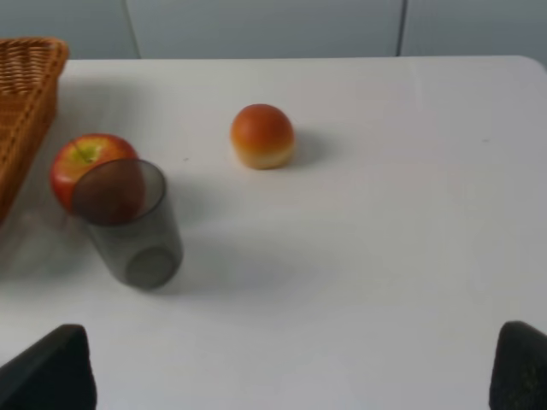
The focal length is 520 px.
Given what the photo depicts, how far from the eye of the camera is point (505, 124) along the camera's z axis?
22.61 inches

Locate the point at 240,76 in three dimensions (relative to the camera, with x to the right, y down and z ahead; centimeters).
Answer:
(-4.3, -15.9, 63.7)

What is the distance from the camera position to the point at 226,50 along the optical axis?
0.784m

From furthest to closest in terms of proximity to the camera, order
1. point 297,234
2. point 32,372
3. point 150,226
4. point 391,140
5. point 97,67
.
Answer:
point 97,67 > point 391,140 > point 297,234 > point 150,226 > point 32,372

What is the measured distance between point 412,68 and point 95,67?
39.2cm

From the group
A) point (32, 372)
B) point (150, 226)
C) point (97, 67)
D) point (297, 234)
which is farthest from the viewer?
point (97, 67)

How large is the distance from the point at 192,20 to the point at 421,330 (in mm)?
553

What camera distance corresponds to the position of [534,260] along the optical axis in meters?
0.452

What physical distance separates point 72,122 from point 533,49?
62.5cm

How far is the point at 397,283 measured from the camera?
43.7 cm

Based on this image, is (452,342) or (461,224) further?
(461,224)

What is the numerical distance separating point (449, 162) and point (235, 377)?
1.007ft

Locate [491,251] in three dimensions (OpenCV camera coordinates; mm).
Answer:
(189, 40, 459)

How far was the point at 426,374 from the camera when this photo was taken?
1.264 feet

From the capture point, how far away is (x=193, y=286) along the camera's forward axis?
1.426 ft

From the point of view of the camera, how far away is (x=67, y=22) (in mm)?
776

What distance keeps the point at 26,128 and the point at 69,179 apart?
101mm

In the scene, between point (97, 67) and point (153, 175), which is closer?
point (153, 175)

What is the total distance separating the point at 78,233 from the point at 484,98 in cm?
46.3

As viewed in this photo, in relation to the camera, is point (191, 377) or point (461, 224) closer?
point (191, 377)

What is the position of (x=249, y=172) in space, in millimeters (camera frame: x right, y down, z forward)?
(-26, -35, 526)

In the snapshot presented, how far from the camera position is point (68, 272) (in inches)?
17.44

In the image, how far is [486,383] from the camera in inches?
14.98
